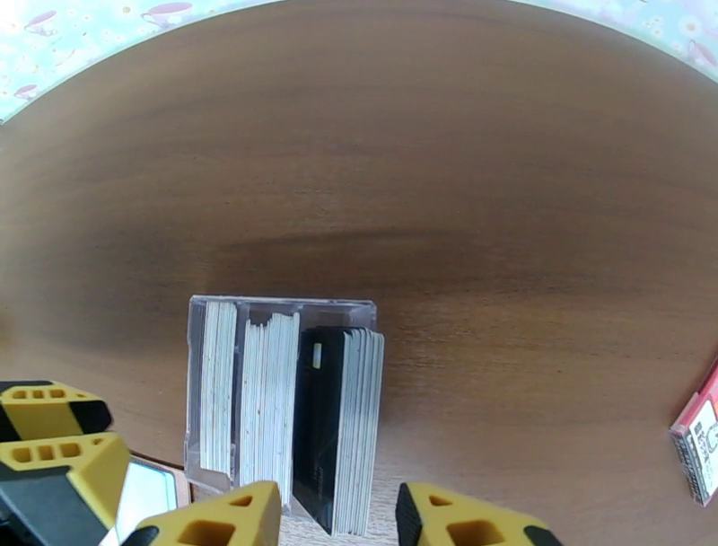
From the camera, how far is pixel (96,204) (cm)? approx. 26.4 centimetres
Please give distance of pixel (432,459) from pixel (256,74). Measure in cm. approx. 30.3 centimetres
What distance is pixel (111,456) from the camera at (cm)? approx. 11.8 centimetres
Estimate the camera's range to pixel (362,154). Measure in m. approx. 0.233 metres
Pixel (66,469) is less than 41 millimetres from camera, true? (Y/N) N
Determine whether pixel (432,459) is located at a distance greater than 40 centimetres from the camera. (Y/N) N
